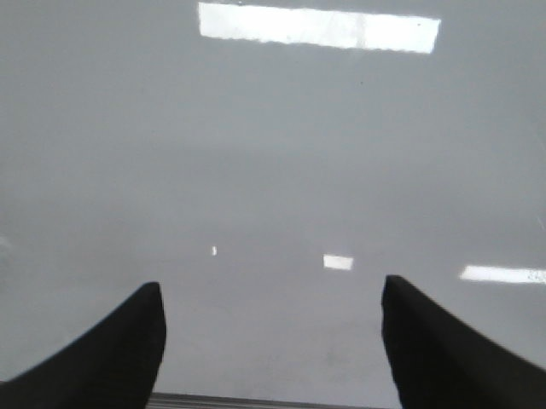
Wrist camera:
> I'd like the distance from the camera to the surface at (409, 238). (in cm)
29.5 centimeters
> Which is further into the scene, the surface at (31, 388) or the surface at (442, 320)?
the surface at (442, 320)
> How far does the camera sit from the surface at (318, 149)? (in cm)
29.4 centimeters
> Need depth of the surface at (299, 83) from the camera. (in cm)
29.4 centimeters
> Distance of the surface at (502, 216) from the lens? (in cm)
29.7 centimeters
